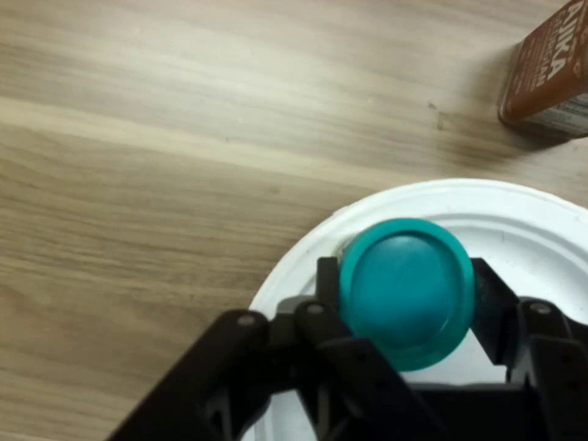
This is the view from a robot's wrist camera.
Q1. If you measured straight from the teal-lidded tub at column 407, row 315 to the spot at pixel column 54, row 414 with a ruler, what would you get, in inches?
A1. Roughly 7 inches.

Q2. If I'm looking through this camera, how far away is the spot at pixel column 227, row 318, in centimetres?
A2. About 12 centimetres from the camera.

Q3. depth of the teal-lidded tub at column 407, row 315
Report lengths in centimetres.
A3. Approximately 15 centimetres.

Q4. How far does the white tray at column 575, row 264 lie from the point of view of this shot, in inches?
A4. Close to 8 inches.

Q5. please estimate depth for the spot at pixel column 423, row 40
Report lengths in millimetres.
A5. 217 millimetres from the camera.

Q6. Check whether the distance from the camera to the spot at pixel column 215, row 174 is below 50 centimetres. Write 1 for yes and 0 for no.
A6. 1

